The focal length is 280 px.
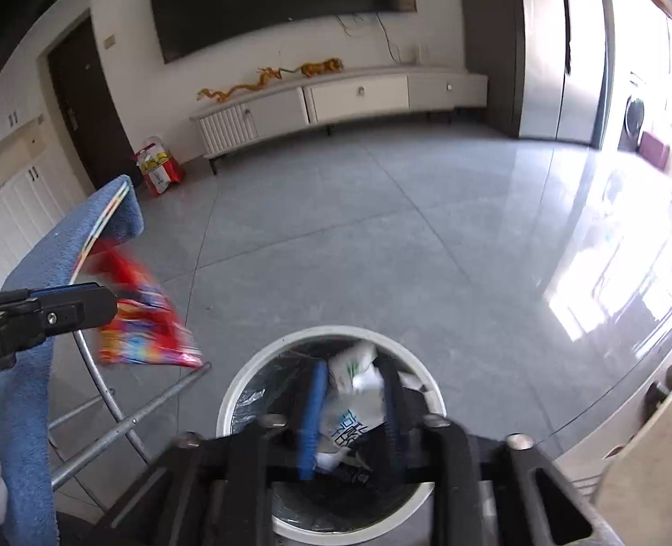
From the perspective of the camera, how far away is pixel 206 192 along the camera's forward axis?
135.3 centimetres

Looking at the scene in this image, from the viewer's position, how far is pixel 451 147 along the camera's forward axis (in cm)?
129.1

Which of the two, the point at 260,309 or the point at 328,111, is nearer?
the point at 260,309

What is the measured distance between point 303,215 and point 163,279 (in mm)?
570

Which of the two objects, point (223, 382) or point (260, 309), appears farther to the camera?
point (260, 309)

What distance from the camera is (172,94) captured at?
128.4 centimetres

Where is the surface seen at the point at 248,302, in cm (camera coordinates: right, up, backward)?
(-24.0, -7.8, -73.8)

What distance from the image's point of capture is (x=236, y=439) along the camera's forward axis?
66mm

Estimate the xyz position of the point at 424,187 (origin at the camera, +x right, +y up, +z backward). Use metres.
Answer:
(0.337, 0.334, -1.015)

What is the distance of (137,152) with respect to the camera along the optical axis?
136.9cm

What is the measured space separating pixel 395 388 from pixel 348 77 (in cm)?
163.6

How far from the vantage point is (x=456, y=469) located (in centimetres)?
5.0

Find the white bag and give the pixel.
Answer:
(351, 395)

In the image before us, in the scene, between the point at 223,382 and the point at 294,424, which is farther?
the point at 223,382

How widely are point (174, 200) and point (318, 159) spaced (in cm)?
87.1

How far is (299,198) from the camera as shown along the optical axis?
1.088 meters

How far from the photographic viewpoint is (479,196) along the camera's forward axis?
93.2 cm

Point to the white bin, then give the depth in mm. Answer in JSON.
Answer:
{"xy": [238, 390], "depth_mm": 291}

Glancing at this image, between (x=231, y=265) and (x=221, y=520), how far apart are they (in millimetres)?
888
